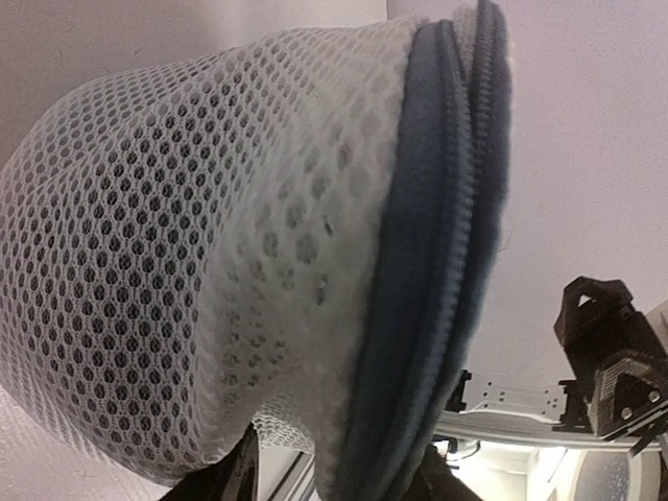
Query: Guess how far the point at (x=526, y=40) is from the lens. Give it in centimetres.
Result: ~47.0 cm
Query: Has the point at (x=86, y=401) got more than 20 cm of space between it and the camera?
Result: no
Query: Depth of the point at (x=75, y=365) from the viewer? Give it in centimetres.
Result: ~7.0 cm
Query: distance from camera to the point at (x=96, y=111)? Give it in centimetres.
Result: ~9.3 cm
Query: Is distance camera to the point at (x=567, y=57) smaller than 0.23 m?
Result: no
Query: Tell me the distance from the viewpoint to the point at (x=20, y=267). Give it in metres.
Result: ~0.072 m
